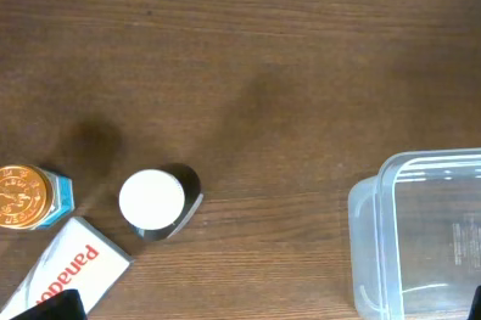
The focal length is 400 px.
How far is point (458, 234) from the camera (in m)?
0.334
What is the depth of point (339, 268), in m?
0.316
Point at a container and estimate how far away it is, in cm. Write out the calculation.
Pixel: (27, 195)
Edge pixels: (27, 166), (27, 229)
Apparent size = 229 - 166 = 63 px
True size ≈ 3.9 cm
Depth = focal length × true size / apparent size = 400 × 3.9 / 63 = 24.8 cm
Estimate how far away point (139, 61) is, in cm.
31.2
